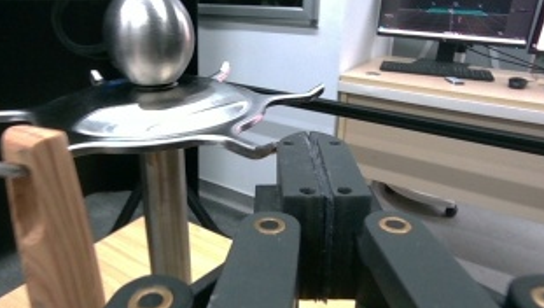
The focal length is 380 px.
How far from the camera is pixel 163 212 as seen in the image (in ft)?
0.53

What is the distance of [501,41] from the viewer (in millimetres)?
1463

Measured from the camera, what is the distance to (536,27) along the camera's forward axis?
137.8 cm

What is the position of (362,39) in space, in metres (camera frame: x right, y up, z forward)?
(0.388, 0.489, 1.597)

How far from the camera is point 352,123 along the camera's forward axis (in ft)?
5.01

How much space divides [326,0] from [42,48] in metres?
1.05

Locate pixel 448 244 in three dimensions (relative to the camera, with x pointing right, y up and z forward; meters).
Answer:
(0.781, -0.397, 1.680)

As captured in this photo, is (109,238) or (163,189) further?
(109,238)

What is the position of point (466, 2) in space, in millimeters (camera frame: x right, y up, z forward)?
(778, 607, 1484)

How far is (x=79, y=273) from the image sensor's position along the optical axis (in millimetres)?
114

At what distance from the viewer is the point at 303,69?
1540mm

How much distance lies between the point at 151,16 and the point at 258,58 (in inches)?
61.22

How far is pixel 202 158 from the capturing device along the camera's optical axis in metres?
2.01

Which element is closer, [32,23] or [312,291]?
[312,291]

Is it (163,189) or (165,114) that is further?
(163,189)

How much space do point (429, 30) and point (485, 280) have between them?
103.6 centimetres

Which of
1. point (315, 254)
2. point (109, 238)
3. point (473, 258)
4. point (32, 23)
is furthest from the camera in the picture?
point (473, 258)

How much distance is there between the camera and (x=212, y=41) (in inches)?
68.37

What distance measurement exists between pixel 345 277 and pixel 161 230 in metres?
0.10

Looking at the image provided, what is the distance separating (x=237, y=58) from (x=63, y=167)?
165.5 centimetres

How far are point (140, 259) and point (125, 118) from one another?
0.60 m

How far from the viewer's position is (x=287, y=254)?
63mm

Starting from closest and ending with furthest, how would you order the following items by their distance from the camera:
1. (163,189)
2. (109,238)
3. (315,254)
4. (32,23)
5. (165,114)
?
1. (315,254)
2. (165,114)
3. (163,189)
4. (109,238)
5. (32,23)
